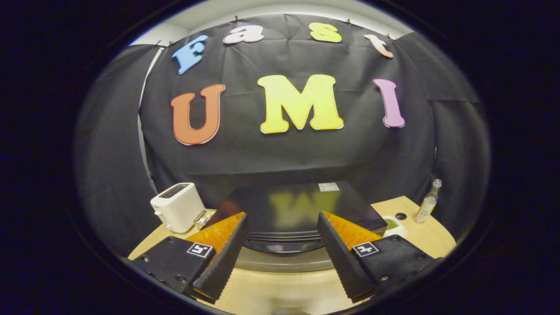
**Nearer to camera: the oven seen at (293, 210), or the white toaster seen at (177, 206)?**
oven

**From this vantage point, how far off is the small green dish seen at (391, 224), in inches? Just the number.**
12.5

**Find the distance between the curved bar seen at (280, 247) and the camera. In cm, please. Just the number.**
16.5

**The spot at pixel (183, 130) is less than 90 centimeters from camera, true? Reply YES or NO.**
YES

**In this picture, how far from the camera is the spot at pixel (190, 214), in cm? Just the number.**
41.1

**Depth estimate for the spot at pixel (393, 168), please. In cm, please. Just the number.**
55.7

